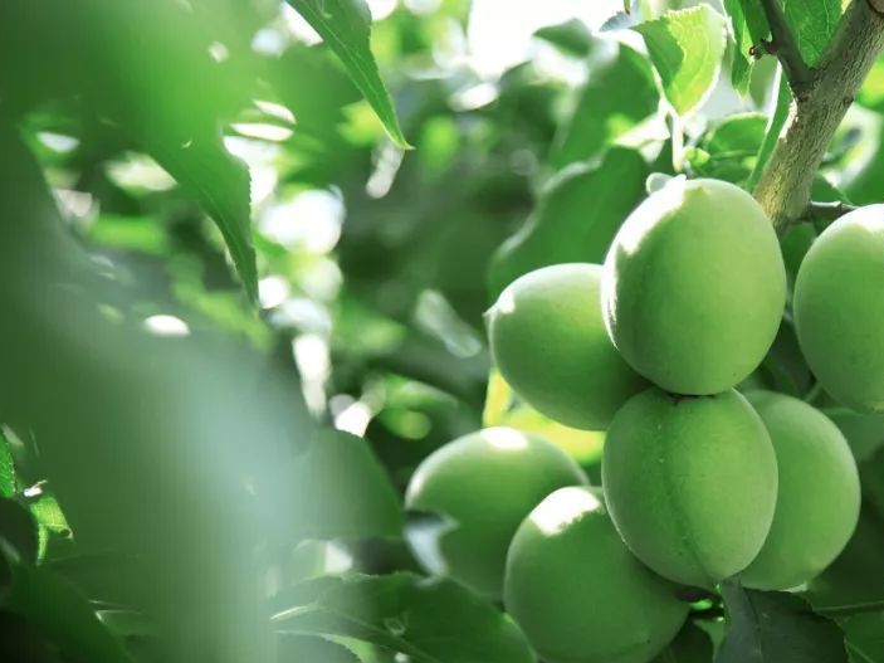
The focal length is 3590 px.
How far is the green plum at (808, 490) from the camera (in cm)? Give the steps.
Edge pixels: (797, 398), (790, 591)
Real size ≈ 3.8 cm
Size in pixels = √((797 - 790)² + (591 - 398)²) = 193 px
Depth = focal length × real size / size in pixels = 3590 × 3.8 / 193 = 70.7 cm
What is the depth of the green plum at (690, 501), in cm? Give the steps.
Edge pixels: (689, 397), (690, 587)
Real size ≈ 3.6 cm
Size in pixels = √((690 - 689)² + (587 - 397)²) = 190 px
Depth = focal length × real size / size in pixels = 3590 × 3.6 / 190 = 68.0 cm
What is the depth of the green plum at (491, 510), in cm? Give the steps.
Edge pixels: (552, 443), (450, 578)
Real size ≈ 3.5 cm
Size in pixels = √((552 - 450)² + (578 - 443)²) = 169 px
Depth = focal length × real size / size in pixels = 3590 × 3.5 / 169 = 74.3 cm
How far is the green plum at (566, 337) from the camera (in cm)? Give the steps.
Edge pixels: (537, 269), (601, 431)
Real size ≈ 3.5 cm
Size in pixels = √((601 - 537)² + (431 - 269)²) = 174 px
Depth = focal length × real size / size in pixels = 3590 × 3.5 / 174 = 72.2 cm
